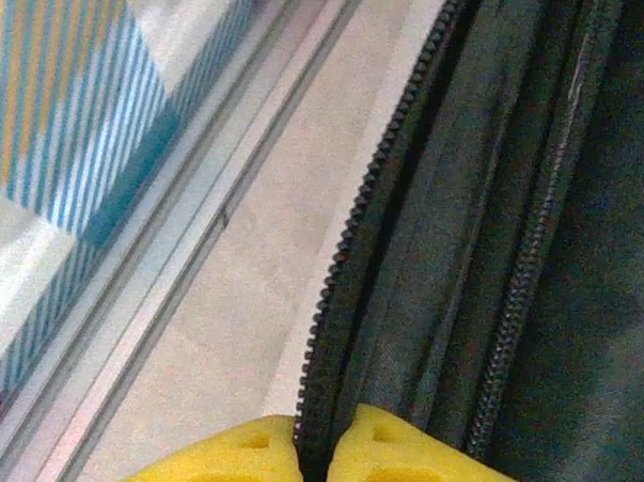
(1) If you measured straight from the metal rail at column 187, row 242 to the surface at column 105, row 407 with a ruler, what would you get in centimetres?
Solution: 8.5
(2) From this vantage point, how far off is the metal rail at column 187, row 242 in centimetres?
Solution: 28.2
(3) The surface at column 136, row 3 and the surface at column 169, row 123: which is further from the camera?
Solution: surface at column 169, row 123
(4) the camera and the surface at column 18, row 127 more than 10 cm apart?
Solution: Yes.
(5) I'd like the distance from the camera to the surface at column 72, row 385. I need it in centimetres.
Solution: 28.6
(6) How far does the surface at column 73, row 411 lie from the point of view of this shot in centimetres?
Solution: 27.9
(7) From where this photo was taken, how far away is the surface at column 105, row 407 in centimetres?
Solution: 26.1
